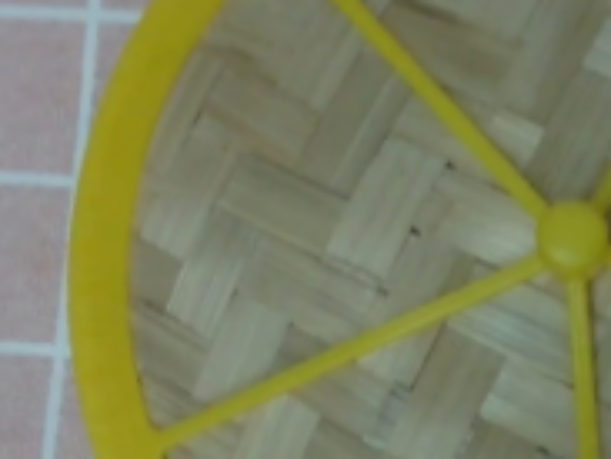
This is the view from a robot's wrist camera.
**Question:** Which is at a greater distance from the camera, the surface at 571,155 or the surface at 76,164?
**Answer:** I think the surface at 76,164.

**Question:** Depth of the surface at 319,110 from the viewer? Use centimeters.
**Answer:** Approximately 27 centimeters.

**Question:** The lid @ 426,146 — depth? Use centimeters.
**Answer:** That's 26 centimeters.

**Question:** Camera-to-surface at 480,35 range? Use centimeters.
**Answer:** Estimated at 26 centimeters.

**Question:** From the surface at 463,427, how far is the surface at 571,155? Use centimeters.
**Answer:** It comes to 6 centimeters.

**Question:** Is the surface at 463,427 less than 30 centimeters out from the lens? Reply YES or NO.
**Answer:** YES.

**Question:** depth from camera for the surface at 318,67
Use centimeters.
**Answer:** That's 27 centimeters.

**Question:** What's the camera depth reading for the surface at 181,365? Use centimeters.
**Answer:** Roughly 27 centimeters from the viewpoint.

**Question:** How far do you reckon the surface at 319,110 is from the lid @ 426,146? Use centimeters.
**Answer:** I get 3 centimeters.

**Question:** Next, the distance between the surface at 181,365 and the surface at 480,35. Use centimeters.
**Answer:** It's about 10 centimeters.

